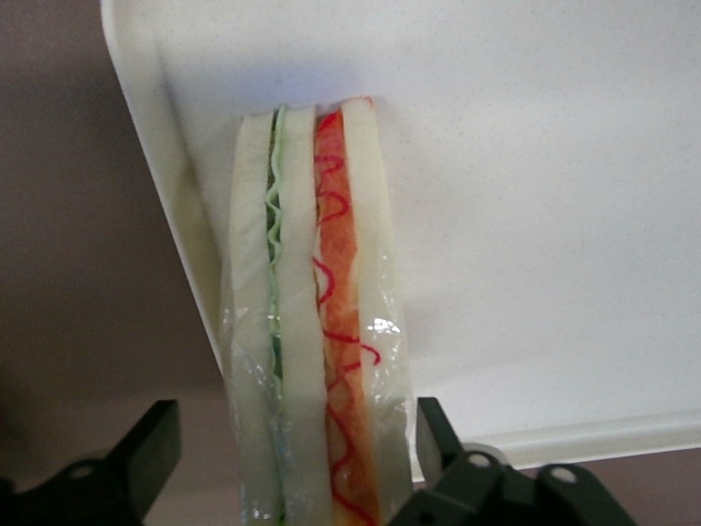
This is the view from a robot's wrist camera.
### Please compare the brown bench at [75, 219] and the surface at [468, 311] and say which is nearer to the camera.
A. the surface at [468, 311]
B. the brown bench at [75, 219]
B

### Who's farther from the camera here, the tray at [526, 196] or the surface at [340, 447]?
A. the surface at [340, 447]
B. the tray at [526, 196]
B

### In this picture, how far from the camera is the surface at [54, 303]?
A. 385mm
B. 190mm
B

### Distance of the surface at [579, 341] from the lens?
A. 103mm
B. 23mm
C. 49mm
D. 216mm
D

### Tell me the distance between the camera and the surface at [434, 162].
A. 90mm
B. 49mm
C. 27mm
D. 165mm
D

### For this image, determine the depth of the surface at [313, 288].
A. 69mm
B. 128mm
B

